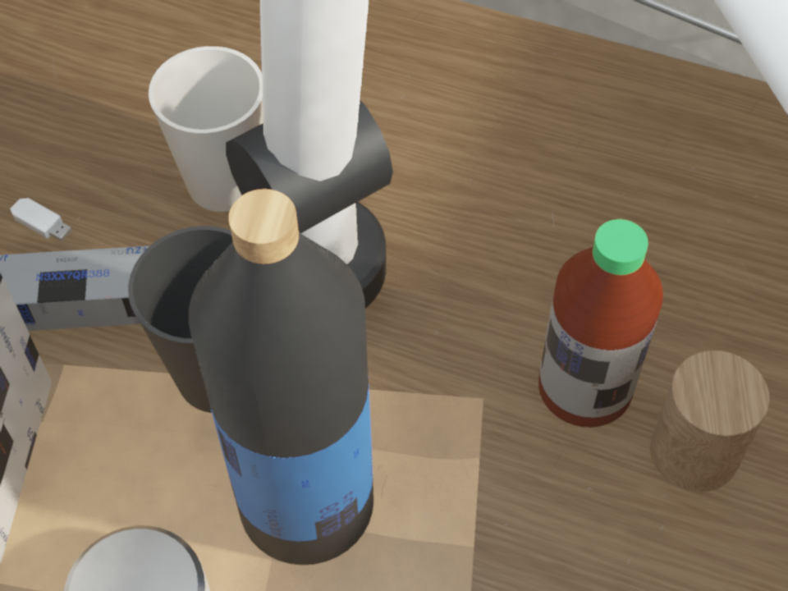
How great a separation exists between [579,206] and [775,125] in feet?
0.583

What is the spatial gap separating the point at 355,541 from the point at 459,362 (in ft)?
0.494

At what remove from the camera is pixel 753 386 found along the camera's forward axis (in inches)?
30.85

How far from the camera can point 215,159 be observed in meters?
0.897

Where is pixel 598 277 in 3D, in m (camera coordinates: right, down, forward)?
(0.120, -0.010, 0.748)

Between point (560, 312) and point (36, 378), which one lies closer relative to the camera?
point (560, 312)

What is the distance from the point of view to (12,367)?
2.626ft

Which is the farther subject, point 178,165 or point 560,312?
point 178,165

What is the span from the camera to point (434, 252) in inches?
36.98

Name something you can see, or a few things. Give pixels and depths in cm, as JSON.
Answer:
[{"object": "cup", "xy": [207, 103], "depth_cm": 94.6}]

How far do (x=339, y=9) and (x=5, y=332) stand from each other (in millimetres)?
301

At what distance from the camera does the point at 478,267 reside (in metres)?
0.932

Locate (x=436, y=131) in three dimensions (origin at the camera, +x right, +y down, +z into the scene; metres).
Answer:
(0.033, -0.128, 1.002)

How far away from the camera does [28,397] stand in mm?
834

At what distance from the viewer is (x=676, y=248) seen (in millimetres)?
940

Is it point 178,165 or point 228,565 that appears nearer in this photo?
point 228,565

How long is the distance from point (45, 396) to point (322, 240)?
8.55 inches

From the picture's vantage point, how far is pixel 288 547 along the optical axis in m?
0.784
